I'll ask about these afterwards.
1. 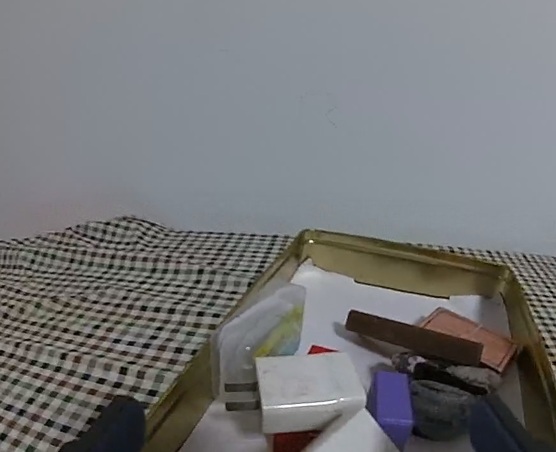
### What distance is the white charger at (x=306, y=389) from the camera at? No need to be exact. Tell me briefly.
Looks like 16 cm.

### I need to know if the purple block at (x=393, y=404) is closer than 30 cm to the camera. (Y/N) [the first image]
Y

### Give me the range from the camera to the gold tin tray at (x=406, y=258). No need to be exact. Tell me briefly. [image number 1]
Somewhere near 33 cm.

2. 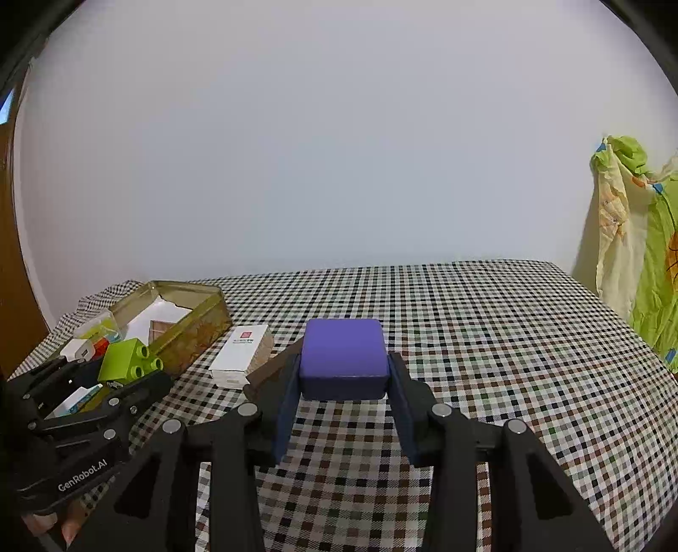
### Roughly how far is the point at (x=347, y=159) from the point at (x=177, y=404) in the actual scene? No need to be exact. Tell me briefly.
Estimated: 45 cm.

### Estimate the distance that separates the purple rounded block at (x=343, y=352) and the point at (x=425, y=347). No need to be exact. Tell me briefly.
About 19 cm apart.

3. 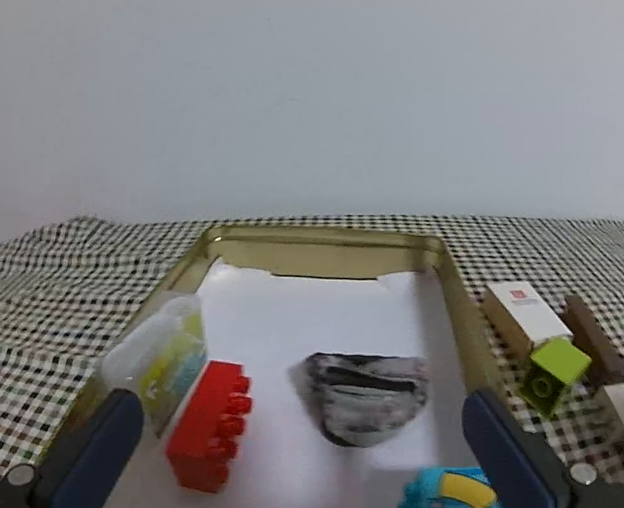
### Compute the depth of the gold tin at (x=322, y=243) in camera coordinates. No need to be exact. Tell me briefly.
The gold tin at (x=322, y=243) sits about 31 cm away.

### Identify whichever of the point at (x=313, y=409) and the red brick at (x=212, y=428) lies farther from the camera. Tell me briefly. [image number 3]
The point at (x=313, y=409), I'd say.

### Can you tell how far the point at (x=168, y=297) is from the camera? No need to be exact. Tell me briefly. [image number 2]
Looks like 41 cm.

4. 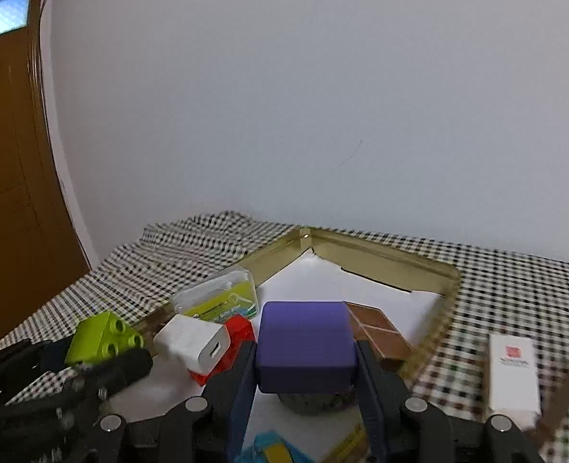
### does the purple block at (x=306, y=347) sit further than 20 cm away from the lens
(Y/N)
N

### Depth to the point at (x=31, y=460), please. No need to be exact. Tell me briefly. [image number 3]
Close to 15 cm.

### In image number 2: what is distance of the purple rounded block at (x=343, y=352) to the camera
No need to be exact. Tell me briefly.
It's about 12 cm away.

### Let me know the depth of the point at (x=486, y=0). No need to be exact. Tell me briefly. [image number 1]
36 cm, roughly.

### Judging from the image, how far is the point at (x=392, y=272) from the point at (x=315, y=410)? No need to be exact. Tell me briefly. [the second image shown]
roughly 32 cm

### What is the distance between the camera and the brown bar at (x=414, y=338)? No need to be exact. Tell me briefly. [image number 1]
24 cm from the camera.

